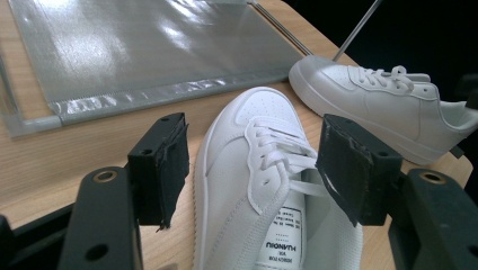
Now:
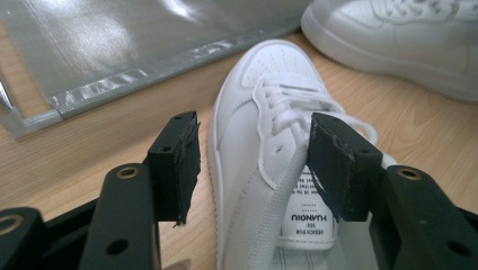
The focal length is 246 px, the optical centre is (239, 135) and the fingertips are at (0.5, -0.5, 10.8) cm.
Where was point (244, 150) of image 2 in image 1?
[232, 179]
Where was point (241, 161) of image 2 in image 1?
[230, 188]
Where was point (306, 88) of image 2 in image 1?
[290, 133]
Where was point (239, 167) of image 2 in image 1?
[227, 194]
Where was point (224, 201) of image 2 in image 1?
[208, 224]
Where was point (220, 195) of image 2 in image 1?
[204, 218]
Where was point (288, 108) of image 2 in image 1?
[275, 149]
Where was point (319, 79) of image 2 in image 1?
[300, 126]
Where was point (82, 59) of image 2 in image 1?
[89, 73]
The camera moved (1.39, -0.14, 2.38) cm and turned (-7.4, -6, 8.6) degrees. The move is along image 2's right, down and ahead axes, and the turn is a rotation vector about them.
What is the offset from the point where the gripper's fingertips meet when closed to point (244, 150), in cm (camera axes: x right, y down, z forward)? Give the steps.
Match in image 1: (232, 179)
Lens distortion: small
Without the rotation = (232, 179) rotated by (7.4, 6, -8.6) degrees = (262, 146)
Disparity in x = 262 - 244 = 18 px
Pixels from centre = 262 - 239 = 23 px
Depth = (focal length * move right - pixels from centre * move ahead) / disparity = (246 * 1.39 - 23 * 2.38) / 18 = (341.94 - 54.74) / 18 = 287.2 / 18 = 16.0 cm
Right of the camera = (x - centre x) * depth / focal length = (244 - 239) * 16.0 / 246 = 0.3 cm
Down from the camera = (y - centre y) * depth / focal length = (150 - 135) * 16.0 / 246 = 1.0 cm
From the fingertips = (right, down, depth) - fingertips = (0.3, 1.0, 16.0) - (0.5, -0.5, 10.8) = (-0.2, 1.5, 5.2) cm
Would closing now pinch that exact spot? no
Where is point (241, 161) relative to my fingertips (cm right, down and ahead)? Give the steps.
Match in image 1: (230, 188)
Lens distortion: small
Without the rotation = (230, 188) rotated by (7.4, 6, -8.6) degrees = (261, 154)
Disparity in x = 261 - 241 = 20 px
Pixels from centre = 261 - 239 = 22 px
Depth = (focal length * move right - pixels from centre * move ahead) / disparity = (246 * 1.39 - 22 * 2.38) / 20 = (341.94 - 52.36) / 20 = 289.58 / 20 = 14.5 cm
Right of the camera = (x - centre x) * depth / focal length = (241 - 239) * 14.5 / 246 = 0.1 cm
Down from the camera = (y - centre y) * depth / focal length = (161 - 135) * 14.5 / 246 = 1.5 cm
From the fingertips = (right, down, depth) - fingertips = (0.1, 1.5, 14.5) - (0.5, -0.5, 10.8) = (-0.4, 2.0, 3.7) cm
Would closing now pinch that exact spot? no
